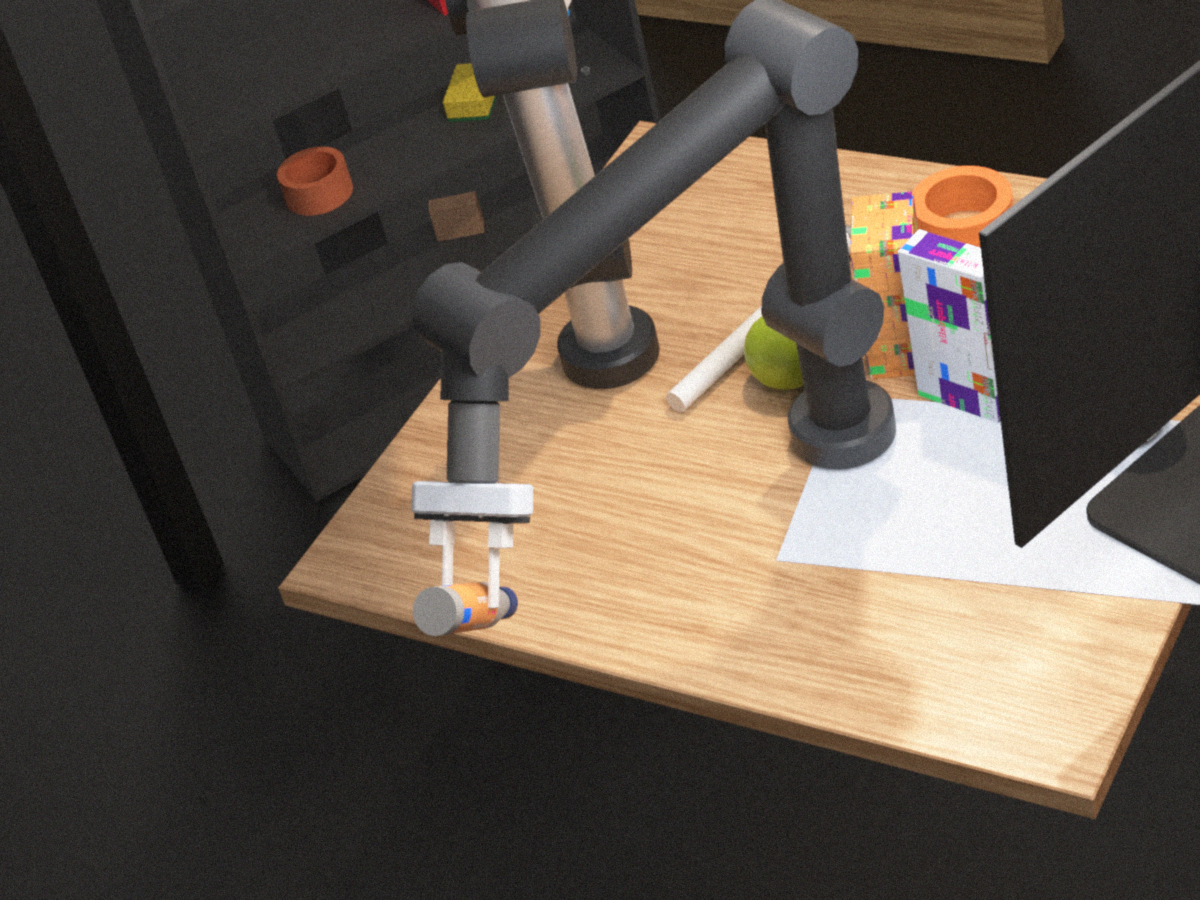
- the box at (949,323) z distance from camera (meters): 2.36
- the surface at (547,29) observed depth (meters): 2.22
- the bottle at (461,608) observed depth (meters): 2.13
- farther target (the surface at (1142,511), the surface at (140,82)): surface at (140,82)
- the surface at (1176,534) depth (from camera) (meters): 2.24
- the bottle at (461,608) ↔ the surface at (965,156) distance (meters): 2.14
- farther from camera (the surface at (277,631) vs the surface at (515,149)): surface at (515,149)
